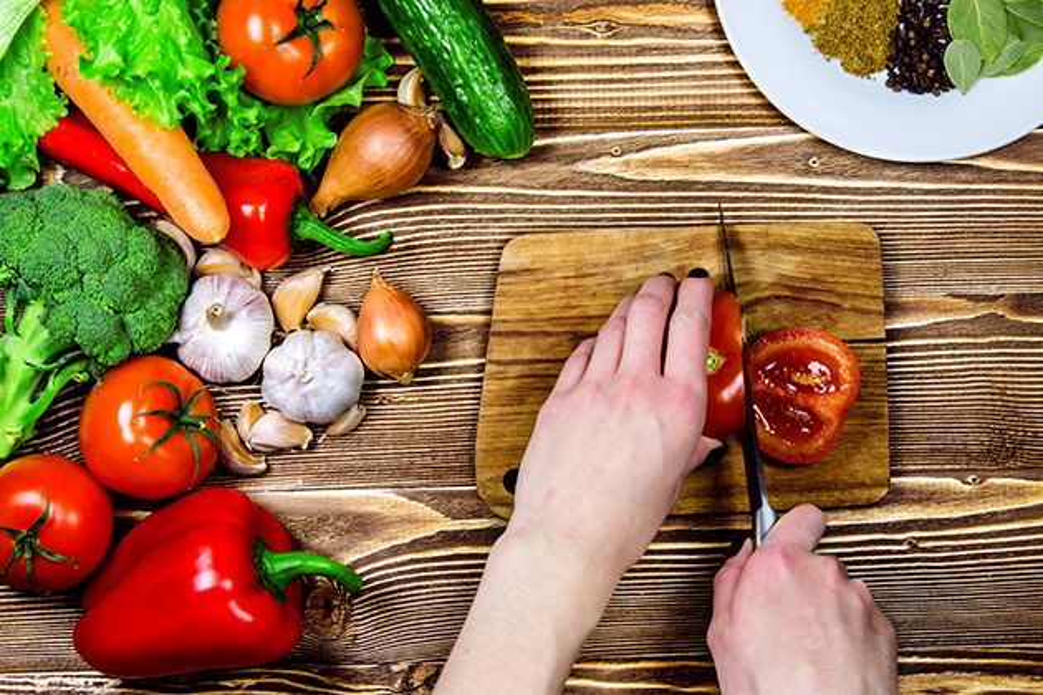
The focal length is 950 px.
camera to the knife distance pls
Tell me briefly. 52.4 cm from the camera.
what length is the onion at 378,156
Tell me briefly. That's around 9.5 cm.
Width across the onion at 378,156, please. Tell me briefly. Somewhere near 5.3 cm.
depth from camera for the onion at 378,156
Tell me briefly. That's 57.3 cm.
